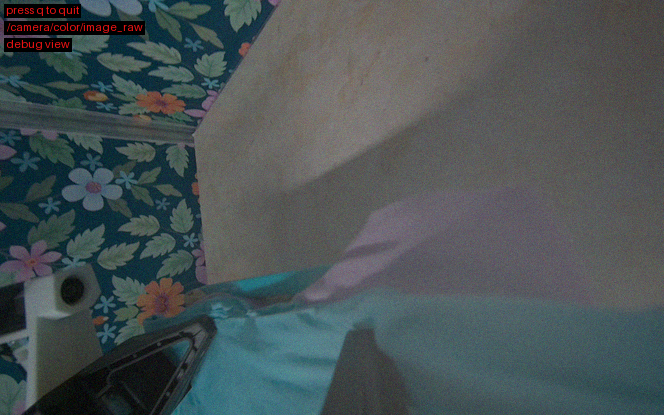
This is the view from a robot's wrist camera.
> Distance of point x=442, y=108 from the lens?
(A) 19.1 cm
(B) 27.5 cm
(A) 19.1 cm
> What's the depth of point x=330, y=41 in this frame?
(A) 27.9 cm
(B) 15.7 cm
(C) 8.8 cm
(A) 27.9 cm
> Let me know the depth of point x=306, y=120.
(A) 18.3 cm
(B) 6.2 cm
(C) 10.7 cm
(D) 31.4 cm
(D) 31.4 cm
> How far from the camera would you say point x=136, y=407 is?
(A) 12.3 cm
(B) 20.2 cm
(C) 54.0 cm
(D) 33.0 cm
(B) 20.2 cm
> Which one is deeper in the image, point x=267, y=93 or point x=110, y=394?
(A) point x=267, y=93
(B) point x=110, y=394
(A) point x=267, y=93
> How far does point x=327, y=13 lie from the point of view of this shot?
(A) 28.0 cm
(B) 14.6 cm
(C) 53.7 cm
(A) 28.0 cm
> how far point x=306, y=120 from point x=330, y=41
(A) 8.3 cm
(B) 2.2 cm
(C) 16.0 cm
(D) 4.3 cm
(A) 8.3 cm
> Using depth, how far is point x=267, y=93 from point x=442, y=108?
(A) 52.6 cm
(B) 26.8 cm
(B) 26.8 cm
